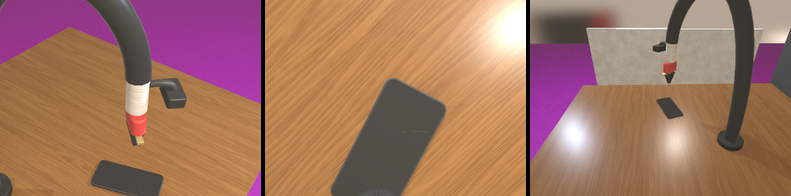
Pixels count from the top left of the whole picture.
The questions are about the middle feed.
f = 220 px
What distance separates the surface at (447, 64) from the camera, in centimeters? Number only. 25.0
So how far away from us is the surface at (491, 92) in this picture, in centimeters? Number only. 25.0
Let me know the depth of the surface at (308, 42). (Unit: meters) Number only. 0.252
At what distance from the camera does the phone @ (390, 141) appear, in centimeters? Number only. 24.7
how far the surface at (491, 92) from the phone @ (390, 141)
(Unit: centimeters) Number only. 12.8
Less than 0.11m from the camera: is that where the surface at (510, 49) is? nope
